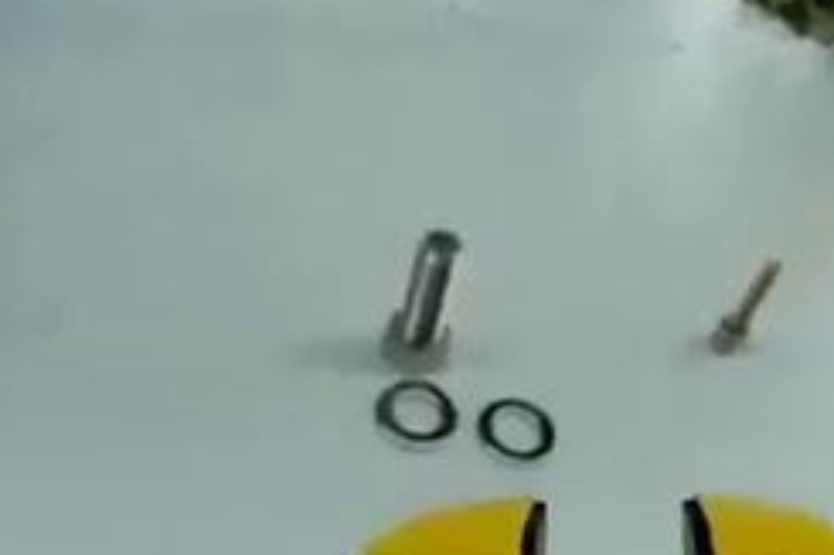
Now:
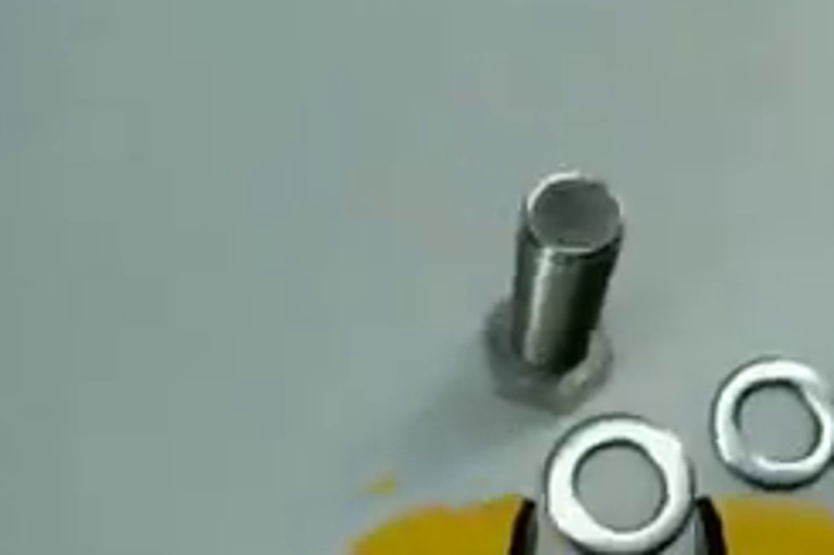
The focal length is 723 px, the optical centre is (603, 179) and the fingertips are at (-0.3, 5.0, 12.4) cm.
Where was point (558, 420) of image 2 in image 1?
[403, 375]
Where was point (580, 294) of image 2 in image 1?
[432, 293]
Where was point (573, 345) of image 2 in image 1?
[426, 332]
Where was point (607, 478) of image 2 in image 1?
[415, 408]
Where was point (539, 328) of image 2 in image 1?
[413, 317]
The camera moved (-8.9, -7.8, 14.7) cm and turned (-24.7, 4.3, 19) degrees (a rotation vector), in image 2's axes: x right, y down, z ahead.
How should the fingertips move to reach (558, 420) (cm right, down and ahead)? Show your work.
Same point in image 1: (403, 375)
Lens distortion: small
With the camera's turn undone = (403, 375) rotated by (24.7, -4.3, -19) degrees = (376, 127)
Parallax in y = 127 - 420 = -293 px
Pixels from centre = 127 - 179 = -52 px
Depth = (focal length · move down - pixels from centre · move ahead) / parallax = (723 · (-7.8) - (-52) · 14.7) / (-293) = (-5639.4 - (-764.4)) / (-293) = -4875 / (-293) = 16.6 cm
Right of the camera ≈ -1.1 cm
Down from the camera ≈ 5.8 cm
Offset = (right, down, depth) - fingertips = (-1.1, 5.8, 16.6) - (-0.3, 5.0, 12.4) = (-0.8, 0.8, 4.2) cm
Between the fingers? no
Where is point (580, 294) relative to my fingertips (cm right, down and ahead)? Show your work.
Same point in image 1: (432, 293)
Lens distortion: small
With the camera's turn undone = (432, 293) rotated by (24.7, -4.3, -19) degrees = (367, 42)
Parallax in y = 42 - 294 = -252 px
Pixels from centre = 42 - 179 = -137 px
Depth = (focal length · move down - pixels from centre · move ahead) / parallax = (723 · (-7.8) - (-137) · 14.7) / (-252) = (-5639.4 - (-2013.9)) / (-252) = -3625.5 / (-252) = 14.4 cm
Right of the camera = (x - centre x) · depth / focal length = (580 - 603) · 14.4 / 723 = -0.5 cm
Down from the camera = (y - centre y) · depth / focal length = (294 - 179) · 14.4 / 723 = 2.3 cm
Offset = (right, down, depth) - fingertips = (-0.5, 2.3, 14.4) - (-0.3, 5.0, 12.4) = (-0.2, -2.7, 2.0) cm
Between the fingers? no
